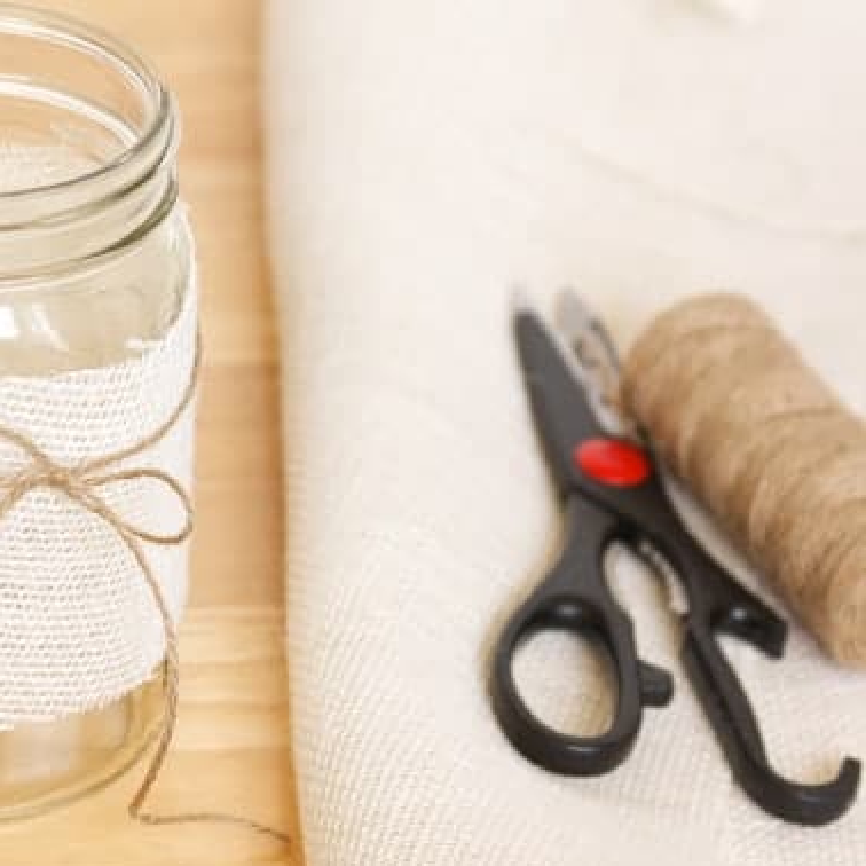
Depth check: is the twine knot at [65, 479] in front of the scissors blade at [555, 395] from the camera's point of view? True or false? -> true
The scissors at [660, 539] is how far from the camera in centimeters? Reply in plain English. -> Looks like 84.5 centimetres.
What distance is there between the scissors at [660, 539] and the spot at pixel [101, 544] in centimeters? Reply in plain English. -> Approximately 16.9 centimetres.
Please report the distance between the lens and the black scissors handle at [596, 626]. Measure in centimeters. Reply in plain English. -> Depth: 82.1 centimetres.
